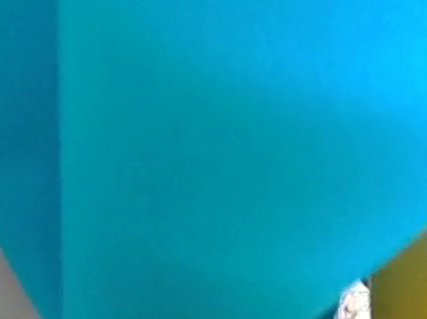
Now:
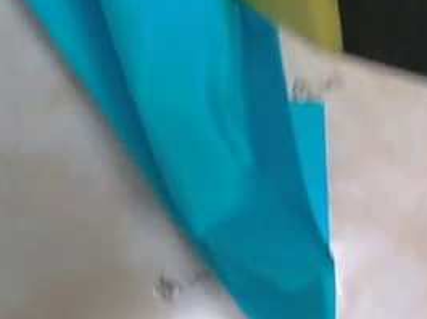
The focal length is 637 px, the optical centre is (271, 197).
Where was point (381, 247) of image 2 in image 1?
out of view
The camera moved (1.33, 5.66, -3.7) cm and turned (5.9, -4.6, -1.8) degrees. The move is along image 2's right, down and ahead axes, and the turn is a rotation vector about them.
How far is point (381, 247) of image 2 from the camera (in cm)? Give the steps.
In image 1: out of view, so can't triangulate
Depth ~ 15.8 cm
